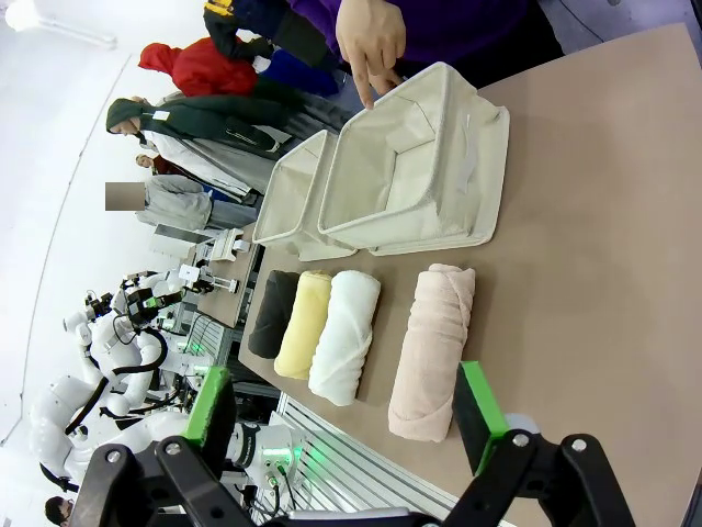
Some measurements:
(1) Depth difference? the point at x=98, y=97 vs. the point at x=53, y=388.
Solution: by 352 centimetres
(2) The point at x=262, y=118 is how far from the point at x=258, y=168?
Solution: Close to 29 centimetres.
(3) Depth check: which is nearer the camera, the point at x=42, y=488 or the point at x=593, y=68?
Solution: The point at x=593, y=68 is in front.
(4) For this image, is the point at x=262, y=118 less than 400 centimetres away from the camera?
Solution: yes
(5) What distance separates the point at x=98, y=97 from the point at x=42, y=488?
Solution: Roughly 491 centimetres.
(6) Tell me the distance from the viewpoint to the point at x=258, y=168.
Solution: Close to 215 centimetres.
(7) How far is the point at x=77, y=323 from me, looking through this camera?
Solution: 156 centimetres or so.
